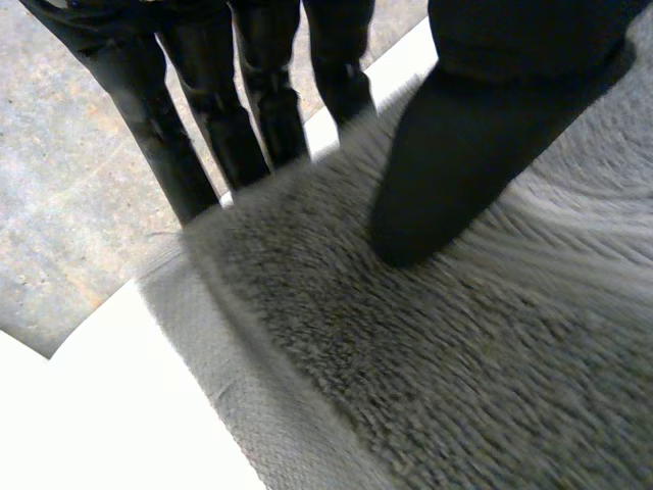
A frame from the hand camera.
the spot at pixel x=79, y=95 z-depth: 43.3 centimetres
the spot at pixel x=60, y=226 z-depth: 46.1 centimetres
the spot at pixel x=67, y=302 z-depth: 48.7 centimetres
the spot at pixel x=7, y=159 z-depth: 42.5 centimetres
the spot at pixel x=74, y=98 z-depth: 43.2 centimetres
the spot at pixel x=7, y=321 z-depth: 46.8 centimetres
